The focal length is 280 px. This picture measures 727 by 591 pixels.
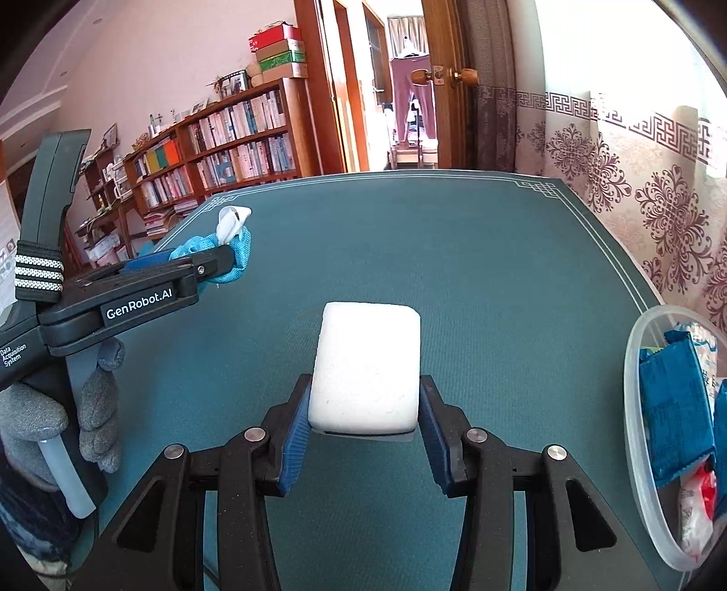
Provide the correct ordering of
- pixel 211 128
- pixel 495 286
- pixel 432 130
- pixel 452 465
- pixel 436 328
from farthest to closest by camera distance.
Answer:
pixel 432 130 → pixel 211 128 → pixel 495 286 → pixel 436 328 → pixel 452 465

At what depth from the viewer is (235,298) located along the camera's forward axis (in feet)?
0.88

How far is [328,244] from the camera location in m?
0.32

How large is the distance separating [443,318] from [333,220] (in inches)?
8.62

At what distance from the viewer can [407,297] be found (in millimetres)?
235

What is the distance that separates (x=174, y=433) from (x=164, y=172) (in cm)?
208.1

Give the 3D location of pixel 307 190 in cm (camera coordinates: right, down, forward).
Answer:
(-10.2, -21.4, 46.8)

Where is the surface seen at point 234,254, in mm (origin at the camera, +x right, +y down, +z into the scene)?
(-89, -38, 177)

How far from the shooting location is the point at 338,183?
46.6cm

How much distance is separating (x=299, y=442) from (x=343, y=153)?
1591 millimetres

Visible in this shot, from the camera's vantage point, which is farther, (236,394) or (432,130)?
(432,130)

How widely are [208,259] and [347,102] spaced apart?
1.66m

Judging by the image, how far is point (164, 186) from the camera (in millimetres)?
1536

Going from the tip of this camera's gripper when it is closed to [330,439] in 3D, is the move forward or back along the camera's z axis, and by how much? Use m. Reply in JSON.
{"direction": "forward", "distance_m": 0.025}

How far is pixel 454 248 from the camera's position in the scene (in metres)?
0.28

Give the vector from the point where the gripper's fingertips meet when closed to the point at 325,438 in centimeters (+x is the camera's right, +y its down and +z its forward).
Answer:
(-2.4, 4.2, 2.6)

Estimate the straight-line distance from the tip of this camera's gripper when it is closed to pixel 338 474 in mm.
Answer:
60

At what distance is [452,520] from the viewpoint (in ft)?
0.36

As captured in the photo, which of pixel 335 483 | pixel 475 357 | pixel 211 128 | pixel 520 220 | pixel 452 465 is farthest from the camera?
pixel 211 128

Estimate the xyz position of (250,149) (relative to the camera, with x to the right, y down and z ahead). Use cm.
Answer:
(-63.0, -88.5, 128.8)

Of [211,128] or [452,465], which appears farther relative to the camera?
[211,128]

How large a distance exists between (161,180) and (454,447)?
7.609 ft

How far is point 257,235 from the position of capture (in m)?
0.37

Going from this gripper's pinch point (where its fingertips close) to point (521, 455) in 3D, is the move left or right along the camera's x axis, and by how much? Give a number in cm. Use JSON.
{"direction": "right", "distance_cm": 4.7}

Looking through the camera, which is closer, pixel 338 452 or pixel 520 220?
pixel 338 452

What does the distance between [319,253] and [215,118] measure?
5.177 feet

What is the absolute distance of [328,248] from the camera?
0.31 m
